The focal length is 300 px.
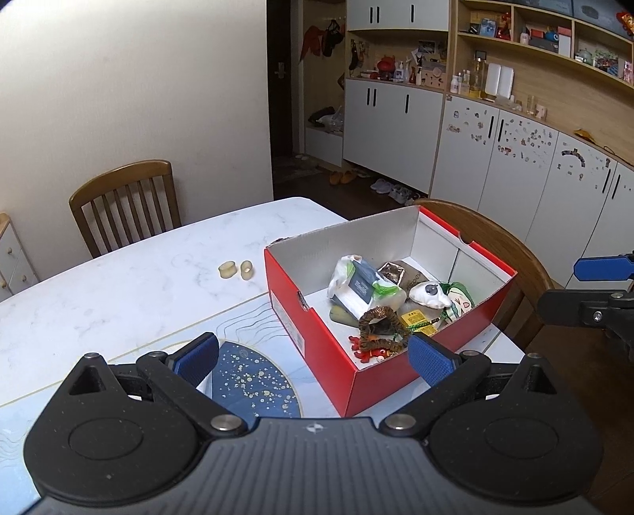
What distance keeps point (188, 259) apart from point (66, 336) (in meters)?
0.28

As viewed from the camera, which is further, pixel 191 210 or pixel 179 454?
pixel 191 210

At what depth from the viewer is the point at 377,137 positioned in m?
2.29

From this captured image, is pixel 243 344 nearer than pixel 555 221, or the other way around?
pixel 243 344

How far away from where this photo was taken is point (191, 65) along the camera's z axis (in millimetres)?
948

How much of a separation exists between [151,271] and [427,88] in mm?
2119

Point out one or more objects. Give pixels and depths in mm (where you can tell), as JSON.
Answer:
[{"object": "plastic packet", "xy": [361, 287], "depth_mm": 393}, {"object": "white marble table", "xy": [119, 285], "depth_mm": 471}, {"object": "plush toy", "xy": [430, 295], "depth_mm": 376}, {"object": "shoebox", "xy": [313, 317], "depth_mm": 287}, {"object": "bracelet", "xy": [379, 323]}, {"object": "wooden chair", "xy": [125, 206], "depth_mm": 1049}]

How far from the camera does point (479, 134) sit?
5.109ft

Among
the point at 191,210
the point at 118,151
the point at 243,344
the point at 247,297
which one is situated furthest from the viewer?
the point at 191,210

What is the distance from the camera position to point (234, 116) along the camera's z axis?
1.20 m

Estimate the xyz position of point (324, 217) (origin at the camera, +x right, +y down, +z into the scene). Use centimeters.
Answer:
(2.4, -10.4, 66.0)

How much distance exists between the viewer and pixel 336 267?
0.44m

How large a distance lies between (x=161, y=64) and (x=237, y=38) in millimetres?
353

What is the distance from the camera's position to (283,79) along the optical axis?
2.70 m

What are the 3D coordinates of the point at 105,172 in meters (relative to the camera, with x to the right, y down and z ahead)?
(-0.808, -0.352, 0.906)

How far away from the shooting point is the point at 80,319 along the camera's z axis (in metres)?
0.40

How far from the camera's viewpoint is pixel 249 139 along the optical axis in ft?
4.27

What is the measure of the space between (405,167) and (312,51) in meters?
1.64
